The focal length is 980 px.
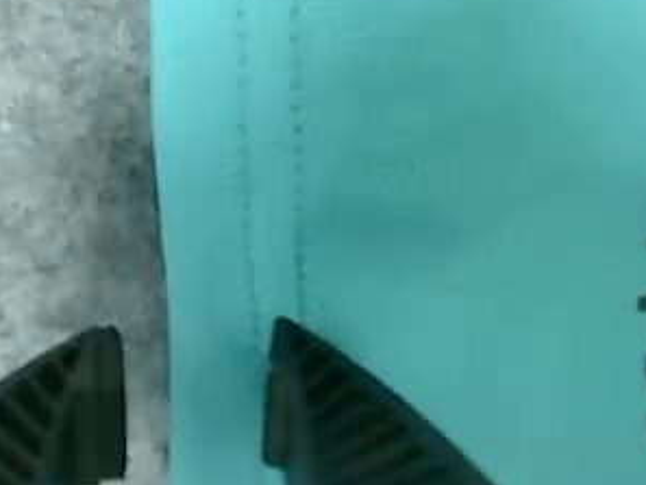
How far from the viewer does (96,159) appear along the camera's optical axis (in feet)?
0.425

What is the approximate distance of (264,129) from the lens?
12.3cm

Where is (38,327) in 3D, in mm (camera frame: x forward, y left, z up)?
(131, 39, -12)

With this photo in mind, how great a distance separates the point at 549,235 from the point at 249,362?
0.041 m

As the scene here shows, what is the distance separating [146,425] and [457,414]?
41mm

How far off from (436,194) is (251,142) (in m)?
0.024

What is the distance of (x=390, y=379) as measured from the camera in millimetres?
130

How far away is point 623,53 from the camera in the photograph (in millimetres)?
124

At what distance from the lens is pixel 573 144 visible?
0.126 metres

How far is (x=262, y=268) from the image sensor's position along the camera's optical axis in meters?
0.127

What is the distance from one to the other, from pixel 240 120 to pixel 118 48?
0.020 meters

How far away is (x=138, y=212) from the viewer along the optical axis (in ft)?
0.429

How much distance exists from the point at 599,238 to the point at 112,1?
0.069 m

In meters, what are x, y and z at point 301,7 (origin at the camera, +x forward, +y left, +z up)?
(0.121, 0.003, 0.029)

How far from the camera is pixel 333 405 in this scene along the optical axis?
11.4cm

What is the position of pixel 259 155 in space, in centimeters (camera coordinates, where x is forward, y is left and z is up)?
(12.4, 0.8, 1.1)

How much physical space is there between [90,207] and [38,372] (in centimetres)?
2.6

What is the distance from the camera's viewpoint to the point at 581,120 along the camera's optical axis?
0.412ft
